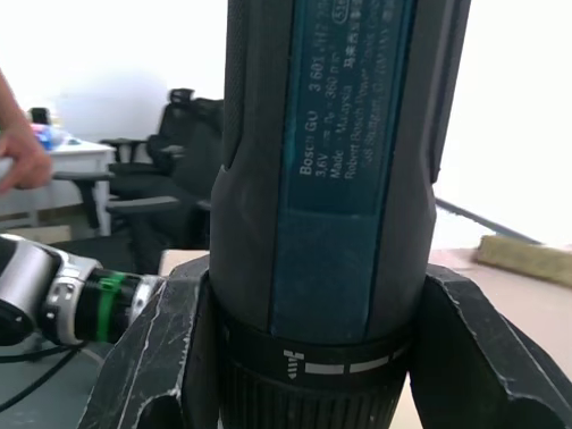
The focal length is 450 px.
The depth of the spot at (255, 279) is 7 cm.
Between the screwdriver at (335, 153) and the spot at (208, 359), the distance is 4 cm.
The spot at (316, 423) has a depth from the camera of 8 cm.
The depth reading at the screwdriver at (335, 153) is 6 cm.
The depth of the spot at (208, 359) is 7 cm.
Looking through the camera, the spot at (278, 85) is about 6 cm away.
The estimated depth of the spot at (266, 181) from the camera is 6 cm.
